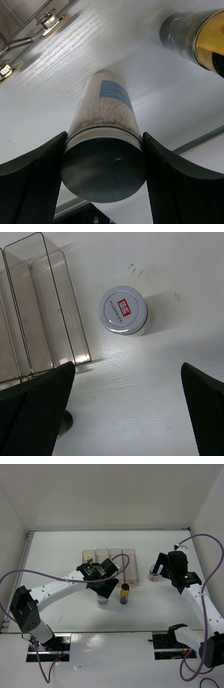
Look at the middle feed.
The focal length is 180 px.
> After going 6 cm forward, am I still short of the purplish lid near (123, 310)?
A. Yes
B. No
A.
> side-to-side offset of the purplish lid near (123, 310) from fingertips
Left: 0.8 cm
